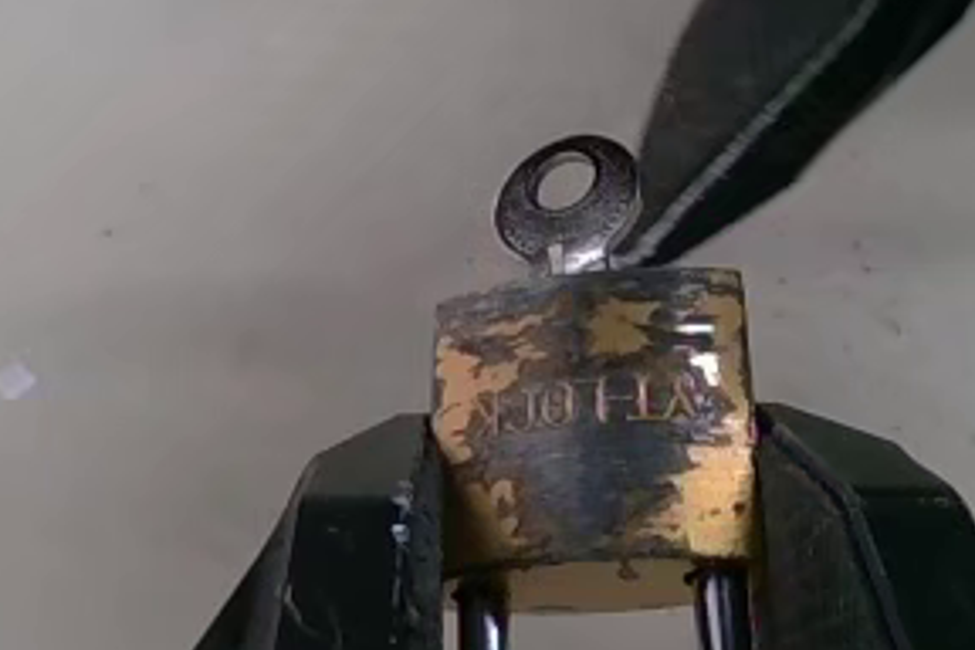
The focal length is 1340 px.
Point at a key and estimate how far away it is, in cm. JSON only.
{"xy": [570, 201], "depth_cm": 11.1}
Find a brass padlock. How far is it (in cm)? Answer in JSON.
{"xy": [590, 441], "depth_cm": 9.4}
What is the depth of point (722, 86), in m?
0.113
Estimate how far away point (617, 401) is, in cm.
9.6
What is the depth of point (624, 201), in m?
0.106
